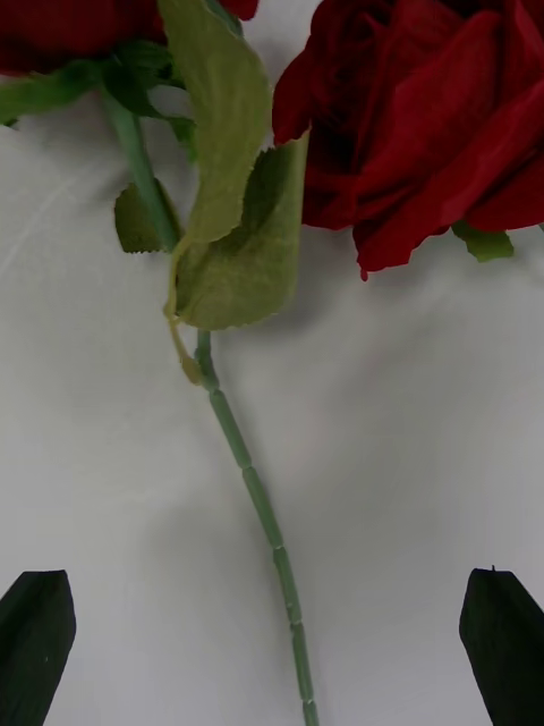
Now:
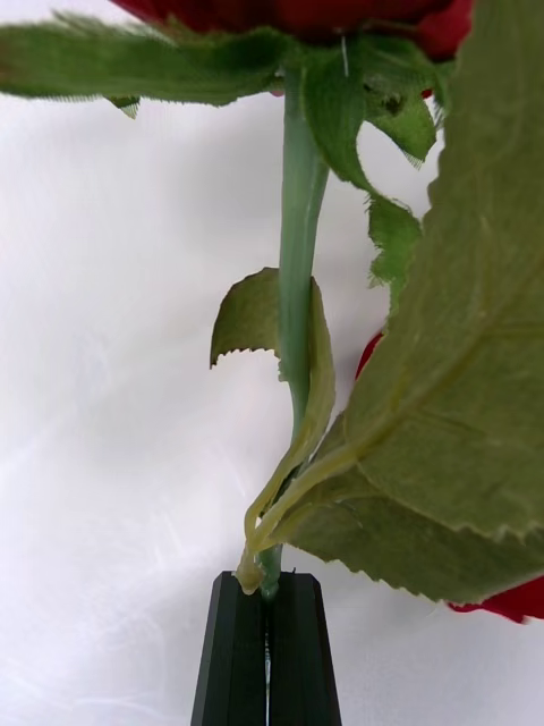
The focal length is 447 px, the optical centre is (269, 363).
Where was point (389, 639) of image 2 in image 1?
[376, 397]
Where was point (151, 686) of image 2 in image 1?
[167, 476]
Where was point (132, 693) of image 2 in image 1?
[151, 485]
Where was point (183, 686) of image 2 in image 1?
[196, 472]
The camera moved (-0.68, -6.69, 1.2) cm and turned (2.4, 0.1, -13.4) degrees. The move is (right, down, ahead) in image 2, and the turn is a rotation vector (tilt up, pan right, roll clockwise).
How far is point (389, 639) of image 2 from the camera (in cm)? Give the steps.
Match in image 1: (376, 397)
Lens distortion: small
With the camera's turn undone = (376, 397) rotated by (-2.4, -0.1, 13.4) degrees = (363, 440)
Parallax in y = 440 - 639 = -199 px
Pixels from centre = 440 - 363 = 77 px
Depth = (focal length · move down - pixels from centre · move ahead) / parallax = (447 · (-6.69) - 77 · 1.2) / (-199) = (-2990.43 - 92.4) / (-199) = -3082.83 / (-199) = 15.5 cm
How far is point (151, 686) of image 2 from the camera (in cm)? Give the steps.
Match in image 1: (167, 476)
Lens distortion: too large to triangulate
Depth by eye ≈ 14.0 cm
